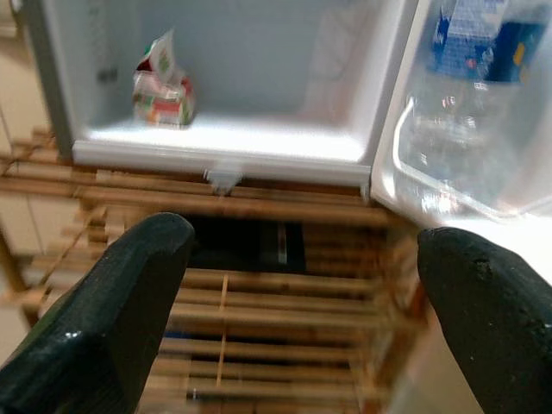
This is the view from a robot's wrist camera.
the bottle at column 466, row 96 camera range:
0.21 m
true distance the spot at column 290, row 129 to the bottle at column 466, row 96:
0.30 m
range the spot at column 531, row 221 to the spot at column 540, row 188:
0.02 m
